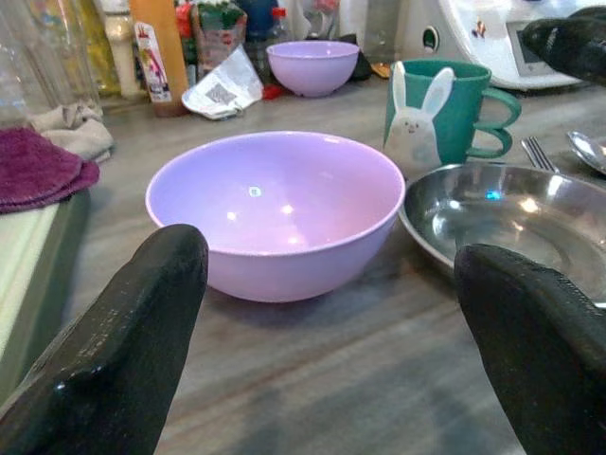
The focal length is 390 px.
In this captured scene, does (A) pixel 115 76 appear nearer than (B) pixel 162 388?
No

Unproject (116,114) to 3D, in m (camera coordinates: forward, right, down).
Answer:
(0.516, -0.258, -0.151)

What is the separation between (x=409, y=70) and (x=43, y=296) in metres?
0.31

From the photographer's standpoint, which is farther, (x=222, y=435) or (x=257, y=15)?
(x=257, y=15)

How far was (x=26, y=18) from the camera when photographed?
17.72 inches

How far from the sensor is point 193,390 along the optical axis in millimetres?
180

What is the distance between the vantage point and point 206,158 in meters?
0.26

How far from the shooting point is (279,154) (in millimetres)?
272

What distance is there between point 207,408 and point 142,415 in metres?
0.12

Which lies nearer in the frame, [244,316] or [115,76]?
[244,316]

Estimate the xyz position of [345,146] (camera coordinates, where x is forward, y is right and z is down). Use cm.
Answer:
(25.7, 2.5, -5.3)

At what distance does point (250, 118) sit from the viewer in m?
0.50

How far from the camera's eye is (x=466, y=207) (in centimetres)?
28.4

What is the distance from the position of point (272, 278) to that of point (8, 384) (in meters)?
0.12

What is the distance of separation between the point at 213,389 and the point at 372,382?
0.246 feet

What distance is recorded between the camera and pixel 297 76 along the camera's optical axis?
0.54 metres

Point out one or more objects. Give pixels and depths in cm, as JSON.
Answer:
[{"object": "spoon", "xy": [587, 150], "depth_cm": 35.5}, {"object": "lilac bowl", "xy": [274, 209], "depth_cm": 27.0}]

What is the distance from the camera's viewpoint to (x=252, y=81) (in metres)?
0.56
